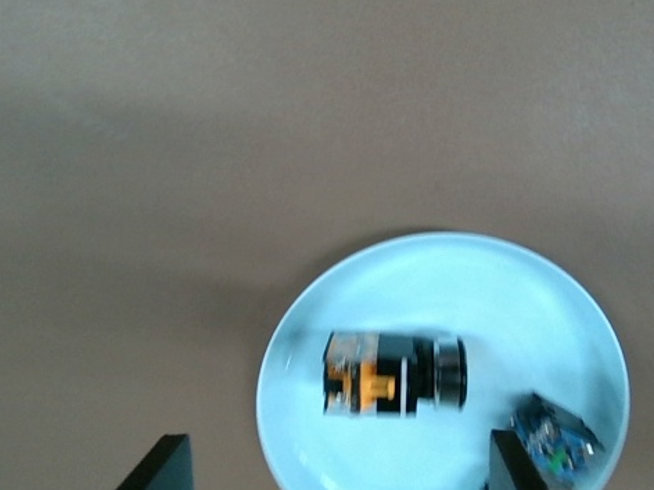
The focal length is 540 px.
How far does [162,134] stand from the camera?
0.266 meters

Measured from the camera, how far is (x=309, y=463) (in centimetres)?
29.0

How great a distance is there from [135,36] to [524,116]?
185 millimetres

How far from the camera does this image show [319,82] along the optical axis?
251 millimetres

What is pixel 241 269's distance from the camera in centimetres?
27.7

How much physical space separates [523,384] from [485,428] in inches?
1.24

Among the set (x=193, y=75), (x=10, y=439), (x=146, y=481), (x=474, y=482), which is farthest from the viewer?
(x=10, y=439)

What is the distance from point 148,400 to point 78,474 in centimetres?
6.5

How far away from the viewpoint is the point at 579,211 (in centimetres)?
25.0

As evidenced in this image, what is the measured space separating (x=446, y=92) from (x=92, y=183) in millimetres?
178

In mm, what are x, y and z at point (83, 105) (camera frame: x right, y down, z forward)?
(-116, -67, 267)

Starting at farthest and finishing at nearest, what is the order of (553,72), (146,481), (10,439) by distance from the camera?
(10,439), (553,72), (146,481)

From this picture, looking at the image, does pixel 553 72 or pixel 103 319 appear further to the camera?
pixel 103 319

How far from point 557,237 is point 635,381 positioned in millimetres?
90

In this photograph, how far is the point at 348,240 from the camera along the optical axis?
0.267 metres

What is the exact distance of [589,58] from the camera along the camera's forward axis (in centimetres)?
23.4

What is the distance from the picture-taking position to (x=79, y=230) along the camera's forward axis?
0.282m

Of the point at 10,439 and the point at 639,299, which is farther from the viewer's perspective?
the point at 10,439

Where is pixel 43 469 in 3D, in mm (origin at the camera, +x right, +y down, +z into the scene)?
(-159, 127, 317)

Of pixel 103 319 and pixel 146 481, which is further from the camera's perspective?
pixel 103 319

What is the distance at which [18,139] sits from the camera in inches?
10.79

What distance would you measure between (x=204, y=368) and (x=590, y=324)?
7.84 inches

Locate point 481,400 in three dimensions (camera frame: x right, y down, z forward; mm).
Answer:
(81, 82, 275)
